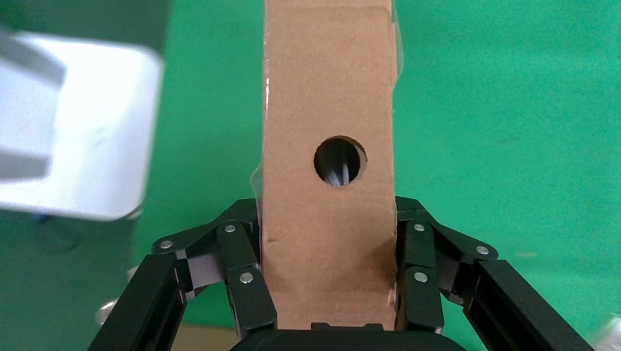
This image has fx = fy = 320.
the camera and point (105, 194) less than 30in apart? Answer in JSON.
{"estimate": true}

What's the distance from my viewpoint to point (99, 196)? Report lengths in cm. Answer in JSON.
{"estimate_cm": 43.0}

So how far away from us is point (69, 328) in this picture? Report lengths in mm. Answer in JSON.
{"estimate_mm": 427}

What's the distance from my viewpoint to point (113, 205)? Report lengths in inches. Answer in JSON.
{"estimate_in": 16.9}

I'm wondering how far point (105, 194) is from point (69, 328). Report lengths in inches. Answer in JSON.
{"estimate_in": 7.4}

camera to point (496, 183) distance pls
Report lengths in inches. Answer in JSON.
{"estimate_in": 15.7}

